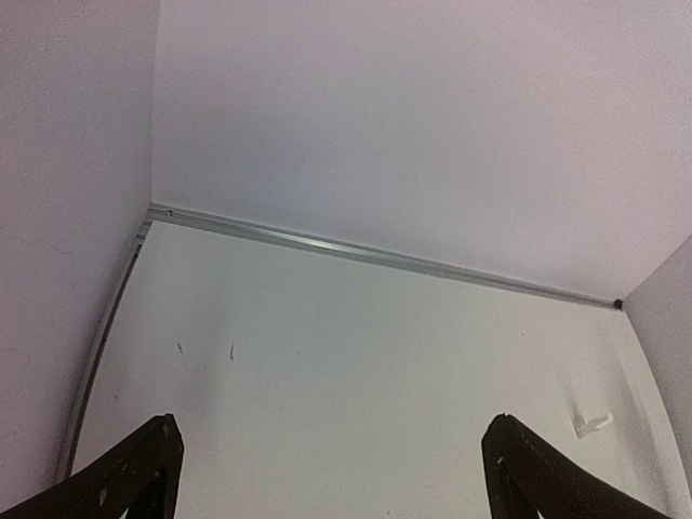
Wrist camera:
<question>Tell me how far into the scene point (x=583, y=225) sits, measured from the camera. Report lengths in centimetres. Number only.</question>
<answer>60.7</answer>
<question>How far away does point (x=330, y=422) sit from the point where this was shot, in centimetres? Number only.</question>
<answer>39.6</answer>
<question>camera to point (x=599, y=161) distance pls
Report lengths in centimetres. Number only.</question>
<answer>50.3</answer>
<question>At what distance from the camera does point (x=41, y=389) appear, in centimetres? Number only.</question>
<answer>24.7</answer>
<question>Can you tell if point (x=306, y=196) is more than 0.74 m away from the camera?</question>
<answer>No.</answer>
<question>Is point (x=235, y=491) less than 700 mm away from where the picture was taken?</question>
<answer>Yes.</answer>
